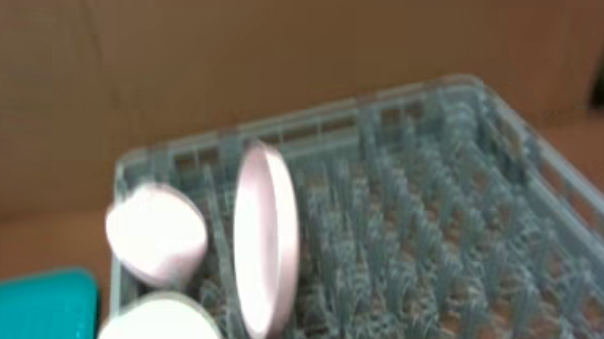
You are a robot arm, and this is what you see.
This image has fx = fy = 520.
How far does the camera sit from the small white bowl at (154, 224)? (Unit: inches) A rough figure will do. 21 inches.
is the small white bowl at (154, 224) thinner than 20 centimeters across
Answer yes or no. Yes.
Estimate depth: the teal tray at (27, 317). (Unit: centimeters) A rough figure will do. 62 centimeters.
